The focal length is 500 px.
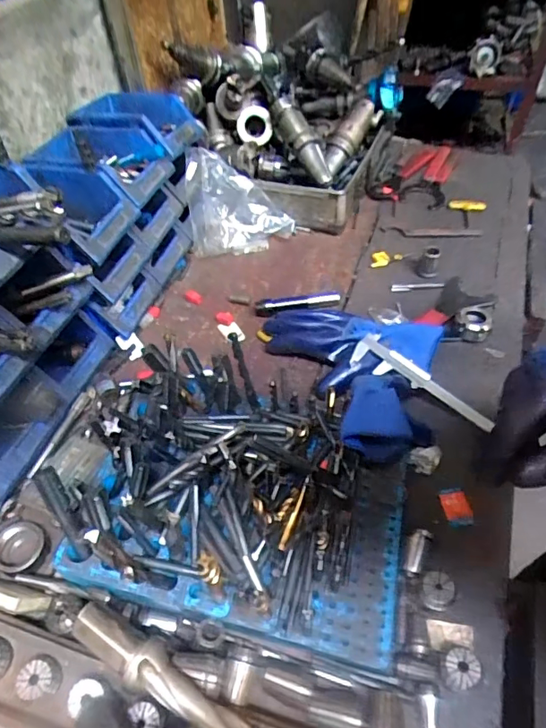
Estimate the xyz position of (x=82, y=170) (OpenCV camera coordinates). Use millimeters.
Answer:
(-226, -230, 599)

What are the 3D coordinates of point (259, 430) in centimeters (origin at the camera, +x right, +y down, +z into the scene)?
(-1.4, 6.7, 50.6)

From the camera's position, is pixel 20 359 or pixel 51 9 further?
pixel 51 9

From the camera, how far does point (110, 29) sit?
0.69 m

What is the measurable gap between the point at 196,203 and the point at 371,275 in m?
0.28

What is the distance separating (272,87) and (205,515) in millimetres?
731

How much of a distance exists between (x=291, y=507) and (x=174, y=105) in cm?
63.2

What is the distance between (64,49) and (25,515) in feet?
1.87

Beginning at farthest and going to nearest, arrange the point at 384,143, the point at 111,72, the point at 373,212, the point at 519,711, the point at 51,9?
the point at 384,143 > the point at 373,212 > the point at 111,72 > the point at 51,9 > the point at 519,711

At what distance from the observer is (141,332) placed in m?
0.67

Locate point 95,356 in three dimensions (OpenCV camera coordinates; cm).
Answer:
(-22.1, -0.9, 62.9)

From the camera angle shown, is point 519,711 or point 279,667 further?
point 519,711

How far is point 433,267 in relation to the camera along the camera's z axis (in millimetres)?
746

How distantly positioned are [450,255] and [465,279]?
0.05 meters

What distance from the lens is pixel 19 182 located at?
0.50m

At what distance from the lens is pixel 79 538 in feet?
1.47

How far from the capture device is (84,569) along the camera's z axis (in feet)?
1.44

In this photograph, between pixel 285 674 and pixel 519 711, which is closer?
pixel 285 674

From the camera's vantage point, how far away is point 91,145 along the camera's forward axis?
26.58 inches

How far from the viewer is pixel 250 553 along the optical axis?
0.45m

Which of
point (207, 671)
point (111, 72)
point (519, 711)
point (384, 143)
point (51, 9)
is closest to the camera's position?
point (207, 671)

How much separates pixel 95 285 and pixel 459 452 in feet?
1.51

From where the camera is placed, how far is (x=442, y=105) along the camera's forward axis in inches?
60.51
